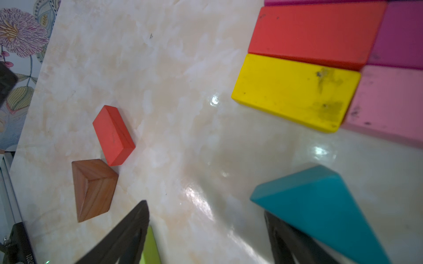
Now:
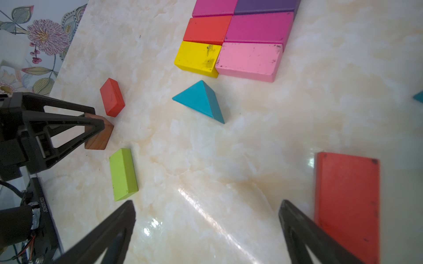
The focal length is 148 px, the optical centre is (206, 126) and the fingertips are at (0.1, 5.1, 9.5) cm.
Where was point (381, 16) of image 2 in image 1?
out of view
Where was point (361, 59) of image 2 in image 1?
out of view
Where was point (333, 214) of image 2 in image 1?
out of view
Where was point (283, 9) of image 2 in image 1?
out of view
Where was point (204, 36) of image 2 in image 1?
[306, 48]
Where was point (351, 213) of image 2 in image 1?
out of view
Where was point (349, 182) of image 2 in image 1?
out of view
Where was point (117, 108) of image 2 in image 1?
[122, 153]
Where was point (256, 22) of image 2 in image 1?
out of view
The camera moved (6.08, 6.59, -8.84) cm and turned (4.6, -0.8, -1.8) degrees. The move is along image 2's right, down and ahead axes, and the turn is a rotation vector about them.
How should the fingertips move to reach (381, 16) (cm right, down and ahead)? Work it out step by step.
Match in image 1: out of view, so can't triangulate
Depth ≈ 11.5 cm
Right of the camera ≈ 13.7 cm
Down from the camera ≈ -8.0 cm
From the fingertips = (right, down, depth) − fingertips = (13.7, -8.0, 11.5) − (0.1, 5.1, 9.5) = (13.6, -13.1, 2.0) cm
Is that point where the fingertips would close? no
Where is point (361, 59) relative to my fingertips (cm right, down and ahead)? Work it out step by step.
Match in image 1: out of view, so can't triangulate
Depth ≈ 11.6 cm
Right of the camera ≈ 12.2 cm
Down from the camera ≈ -4.9 cm
From the fingertips = (right, down, depth) − fingertips = (12.2, -4.9, 11.6) − (0.1, 5.1, 9.5) = (12.1, -10.0, 2.1) cm
Is that point where the fingertips would close? no
